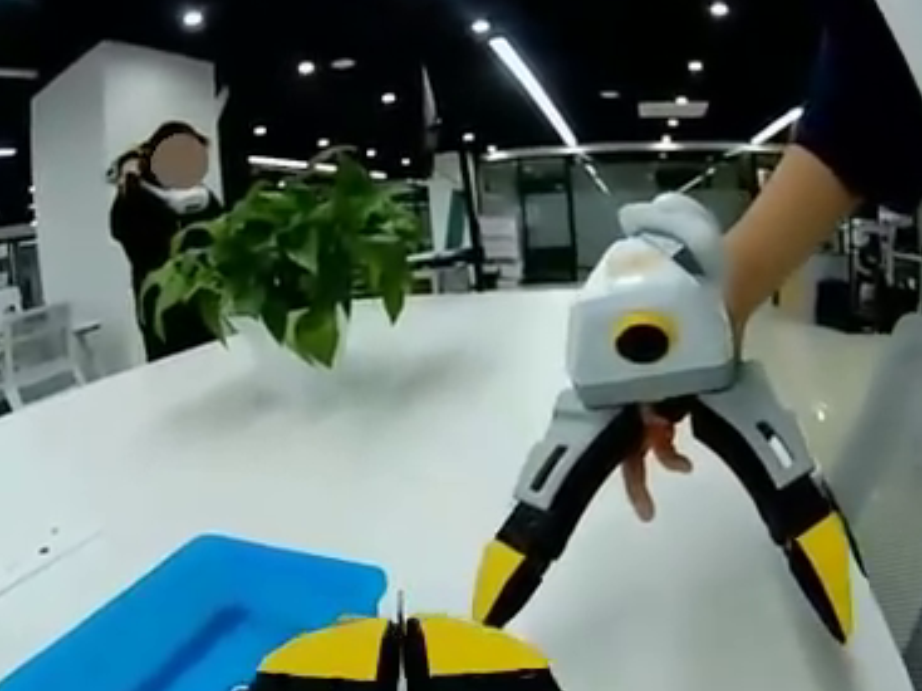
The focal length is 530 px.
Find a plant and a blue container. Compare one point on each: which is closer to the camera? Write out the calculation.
Plant: pixel (305, 244), depth ~ 59.7 cm
Blue container: pixel (149, 664), depth ~ 22.8 cm
Comparison: 22.8 < 59.7
Answer: blue container
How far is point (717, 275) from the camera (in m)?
0.196
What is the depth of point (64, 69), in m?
2.686
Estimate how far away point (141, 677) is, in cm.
22.2
